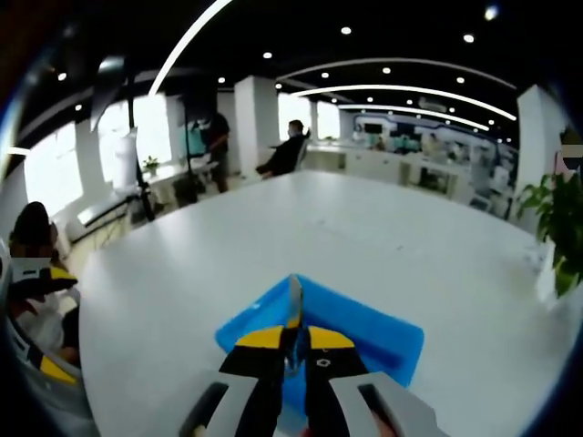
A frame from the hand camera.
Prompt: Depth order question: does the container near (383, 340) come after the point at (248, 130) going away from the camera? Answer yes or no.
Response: No

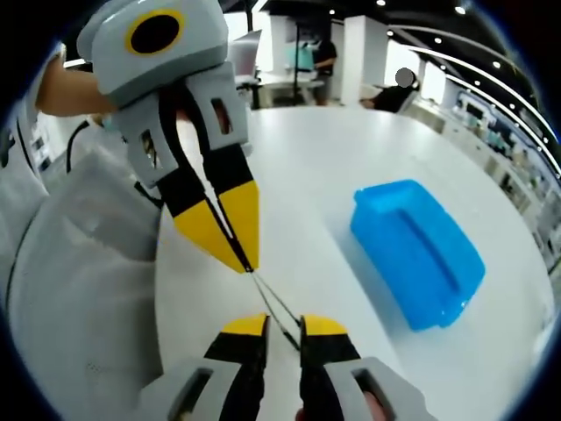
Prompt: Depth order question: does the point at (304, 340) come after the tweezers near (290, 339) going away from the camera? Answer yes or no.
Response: No

